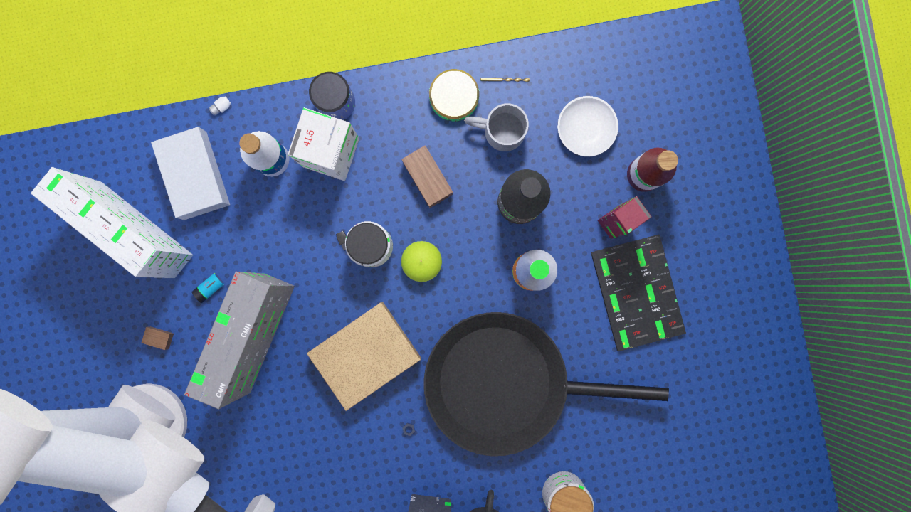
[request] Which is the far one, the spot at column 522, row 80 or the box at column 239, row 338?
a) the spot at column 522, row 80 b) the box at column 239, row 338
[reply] a)
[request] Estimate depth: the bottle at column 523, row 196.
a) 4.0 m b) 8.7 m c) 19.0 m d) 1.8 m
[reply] d)
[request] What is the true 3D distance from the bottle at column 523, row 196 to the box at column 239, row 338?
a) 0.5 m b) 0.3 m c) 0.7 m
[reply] a)
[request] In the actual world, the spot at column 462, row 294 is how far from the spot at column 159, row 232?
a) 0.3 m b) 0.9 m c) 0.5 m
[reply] c)
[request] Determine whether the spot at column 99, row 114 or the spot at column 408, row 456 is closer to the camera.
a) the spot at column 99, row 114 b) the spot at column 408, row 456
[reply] b)
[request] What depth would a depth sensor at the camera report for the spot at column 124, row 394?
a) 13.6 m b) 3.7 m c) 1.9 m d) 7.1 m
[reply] c)
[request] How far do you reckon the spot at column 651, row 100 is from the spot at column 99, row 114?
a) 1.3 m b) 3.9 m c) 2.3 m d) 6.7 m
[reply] a)
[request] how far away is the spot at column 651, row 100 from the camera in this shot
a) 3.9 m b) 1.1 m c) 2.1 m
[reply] c)
